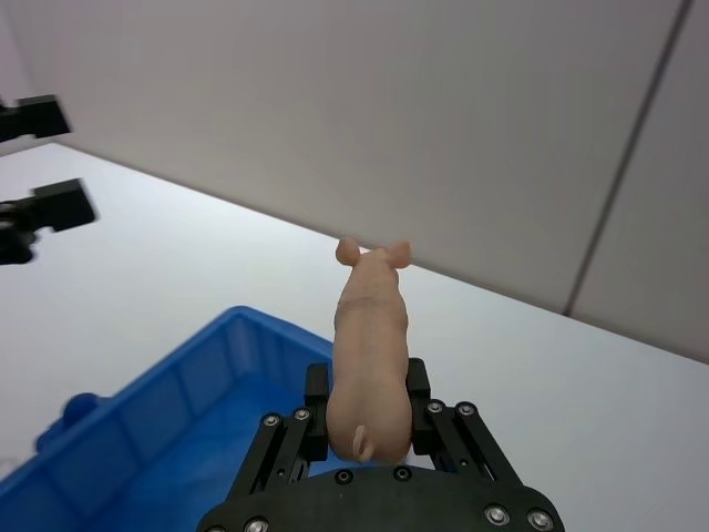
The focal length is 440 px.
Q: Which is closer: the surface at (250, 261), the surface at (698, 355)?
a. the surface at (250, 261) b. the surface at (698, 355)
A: b
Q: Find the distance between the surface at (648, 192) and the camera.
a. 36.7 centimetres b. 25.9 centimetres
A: a
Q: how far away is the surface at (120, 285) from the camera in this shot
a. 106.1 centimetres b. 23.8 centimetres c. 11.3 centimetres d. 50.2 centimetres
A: d
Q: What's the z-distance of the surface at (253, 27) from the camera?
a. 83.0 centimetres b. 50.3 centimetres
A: b
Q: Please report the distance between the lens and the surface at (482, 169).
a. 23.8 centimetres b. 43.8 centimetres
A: b
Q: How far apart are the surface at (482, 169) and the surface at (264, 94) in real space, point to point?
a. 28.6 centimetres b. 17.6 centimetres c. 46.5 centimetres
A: a
